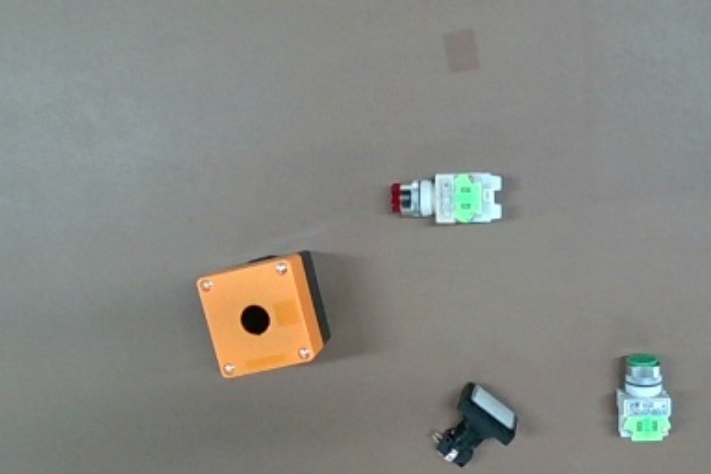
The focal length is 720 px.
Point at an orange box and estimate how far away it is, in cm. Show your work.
Position in the image: (263, 306)
Edge pixels: (252, 263), (277, 367)
Span in the image = sqrt((277 - 252)^2 + (367 - 263)^2) = 107 px
Physical span: about 7.8 cm
Distance = focal length * physical span / span in the image = 720 * 7.8 / 107 = 52.5 cm
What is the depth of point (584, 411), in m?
0.58
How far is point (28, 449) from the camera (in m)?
0.61
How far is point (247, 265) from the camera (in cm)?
52.1
